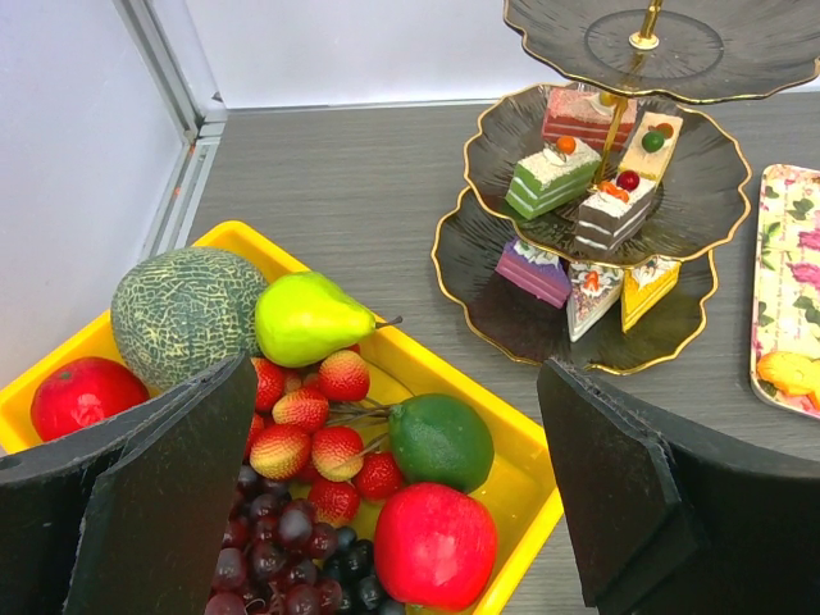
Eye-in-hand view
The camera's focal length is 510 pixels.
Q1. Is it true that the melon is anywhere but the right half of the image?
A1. Yes

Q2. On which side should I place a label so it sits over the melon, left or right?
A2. Left

